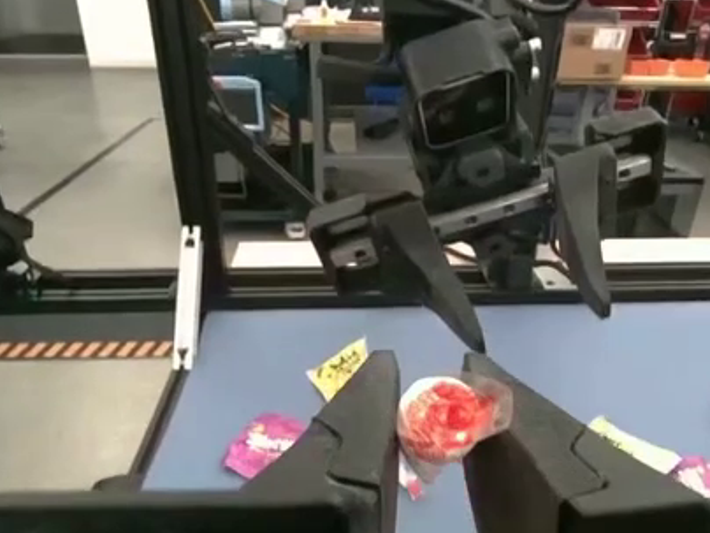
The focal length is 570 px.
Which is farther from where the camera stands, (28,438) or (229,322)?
(28,438)

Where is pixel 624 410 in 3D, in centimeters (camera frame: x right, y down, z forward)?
(24.7, 13.2, 50.3)

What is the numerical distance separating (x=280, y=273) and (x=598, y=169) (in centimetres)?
49.9

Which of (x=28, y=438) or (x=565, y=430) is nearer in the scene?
(x=565, y=430)

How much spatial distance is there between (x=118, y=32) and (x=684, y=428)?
5506 millimetres

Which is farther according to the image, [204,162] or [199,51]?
[204,162]

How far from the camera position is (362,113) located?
10.205 feet

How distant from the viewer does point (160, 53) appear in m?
0.542

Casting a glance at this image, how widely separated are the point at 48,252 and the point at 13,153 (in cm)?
172.5

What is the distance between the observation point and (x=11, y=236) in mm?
643

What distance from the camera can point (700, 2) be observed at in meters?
4.048

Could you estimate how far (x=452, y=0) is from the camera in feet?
0.928

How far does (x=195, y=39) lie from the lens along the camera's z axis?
0.544m

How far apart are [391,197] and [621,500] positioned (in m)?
0.239

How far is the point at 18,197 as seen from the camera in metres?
3.315

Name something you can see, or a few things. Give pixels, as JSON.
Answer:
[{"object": "pink-white stick", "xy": [410, 479]}]

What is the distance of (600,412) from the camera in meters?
0.502

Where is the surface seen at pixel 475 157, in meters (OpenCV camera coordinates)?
(0.061, -0.055, 0.287)
